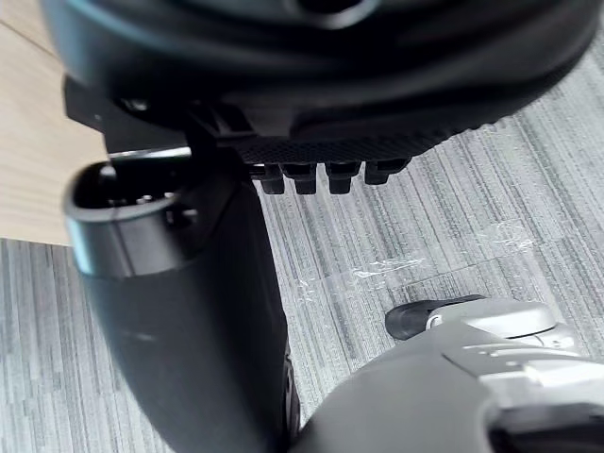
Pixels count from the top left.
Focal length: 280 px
In this image, which is closer: point (547, 425) or point (546, 363)? point (547, 425)
Determine whether point (505, 380) or point (92, 385) is closer to the camera. point (505, 380)
In this picture, how far from the camera is point (140, 135)? about 5.1 cm
Camera-to-point (570, 423) range? about 7.3 cm
Tell me the distance from the camera to point (521, 395). about 6.6 cm
